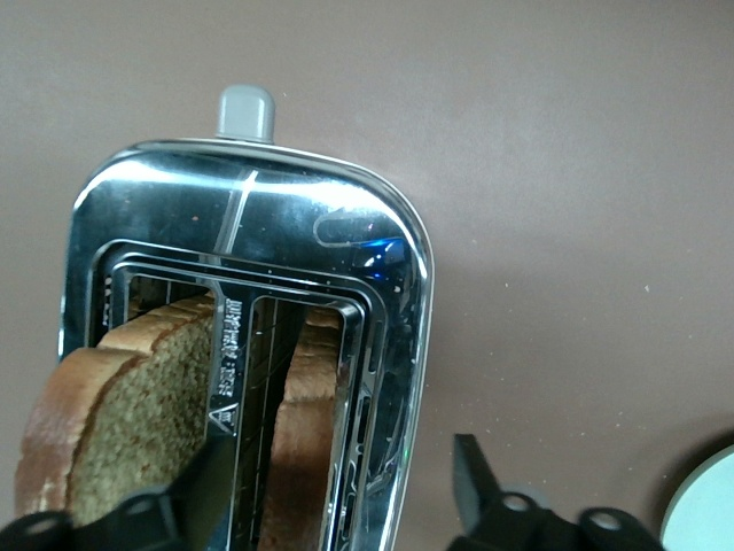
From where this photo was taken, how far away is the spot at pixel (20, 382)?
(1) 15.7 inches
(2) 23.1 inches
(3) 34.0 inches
1
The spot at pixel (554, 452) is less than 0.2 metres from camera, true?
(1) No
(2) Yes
1
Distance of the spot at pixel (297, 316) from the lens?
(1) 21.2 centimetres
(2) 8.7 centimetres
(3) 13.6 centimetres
1
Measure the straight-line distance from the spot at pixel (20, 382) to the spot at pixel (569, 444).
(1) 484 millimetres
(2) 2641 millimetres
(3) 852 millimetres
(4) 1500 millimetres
1
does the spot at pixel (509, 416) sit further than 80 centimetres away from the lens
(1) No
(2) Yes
1
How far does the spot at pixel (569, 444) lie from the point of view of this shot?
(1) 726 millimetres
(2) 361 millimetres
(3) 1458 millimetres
2
